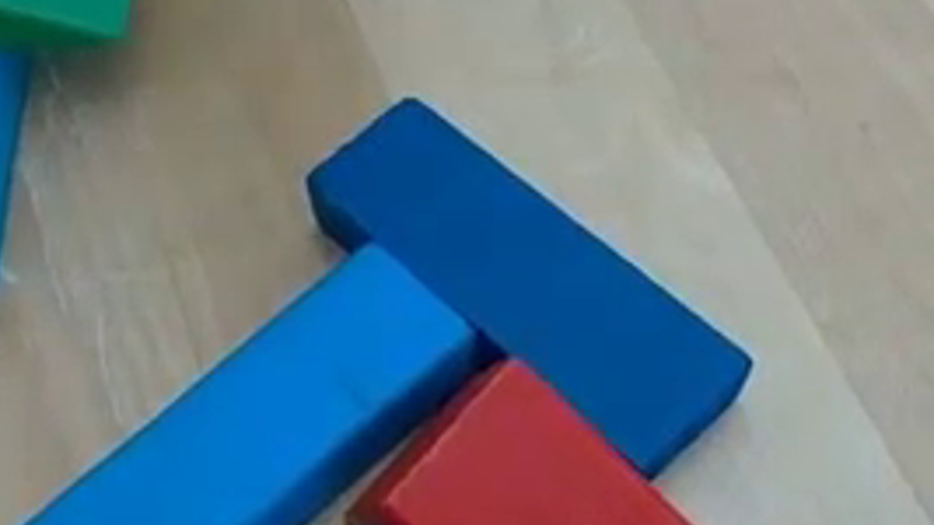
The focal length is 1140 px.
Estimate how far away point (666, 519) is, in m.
0.15
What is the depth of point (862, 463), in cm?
16.7
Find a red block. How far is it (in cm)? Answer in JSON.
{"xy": [575, 512], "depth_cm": 15.1}
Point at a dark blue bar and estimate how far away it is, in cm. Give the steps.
Pixel: (533, 278)
Opposite edges: (342, 144), (709, 425)
Size in pixels = sqrt((709 - 342)**2 + (425 - 144)**2) = 462 px
True size ~ 7.3 cm
Depth = focal length * true size / size in pixels = 1140 * 7.3 / 462 = 18.0 cm
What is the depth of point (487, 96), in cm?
20.3
